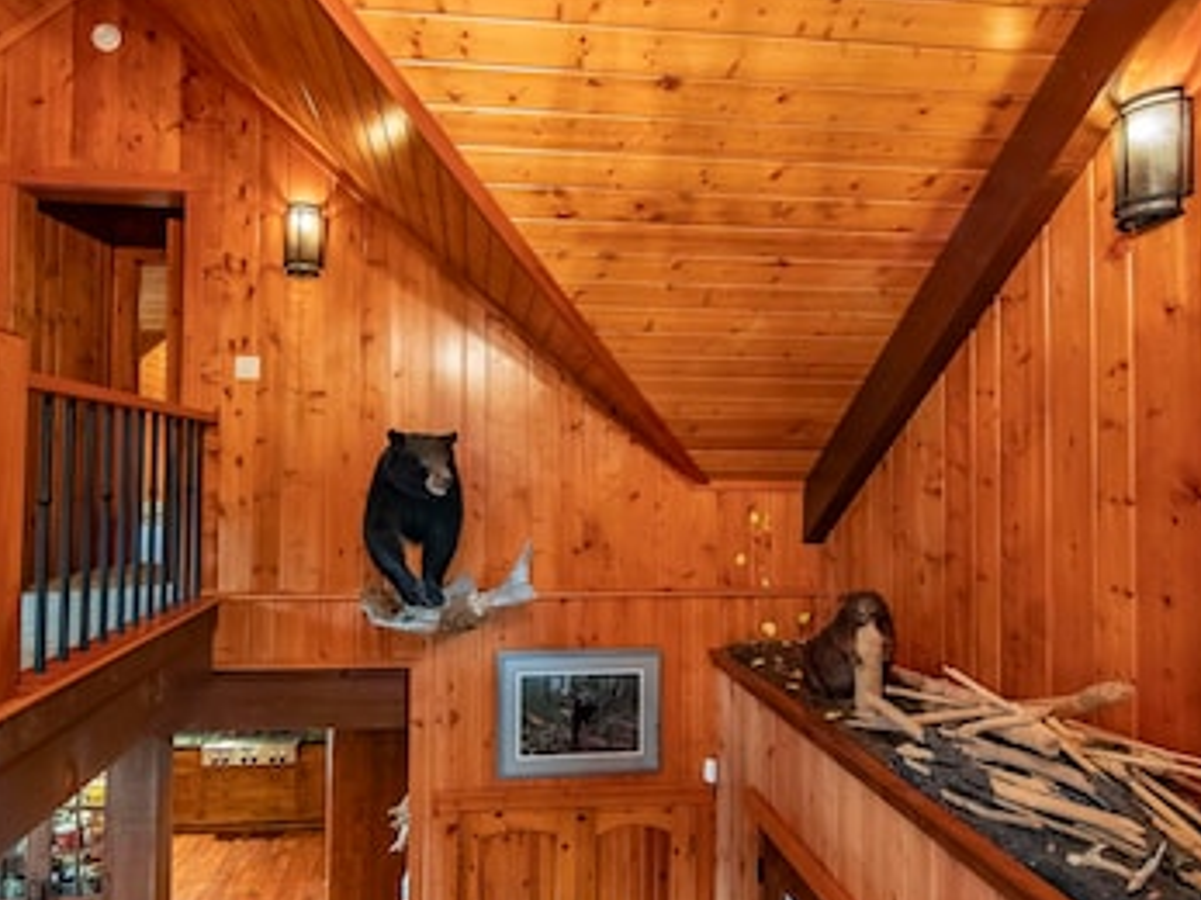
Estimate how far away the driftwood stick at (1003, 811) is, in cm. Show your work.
Opposite edges: (946, 802), (1049, 823)
Physical size: about 20.7 cm
Size in pixels = sqrt((1049 - 946)^2 + (823 - 802)^2) = 105 px
Focal length: about 800 px
Depth = focal length * physical size / size in pixels = 800 * 20.7 / 105 = 157.7 cm
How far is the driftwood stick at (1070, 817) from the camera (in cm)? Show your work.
Opposite edges: (987, 785), (1150, 837)
Physical size: about 32.5 cm
Size in pixels = sqrt((1150 - 987)^2 + (837 - 785)^2) = 171 px
Depth = focal length * physical size / size in pixels = 800 * 32.5 / 171 = 152.0 cm
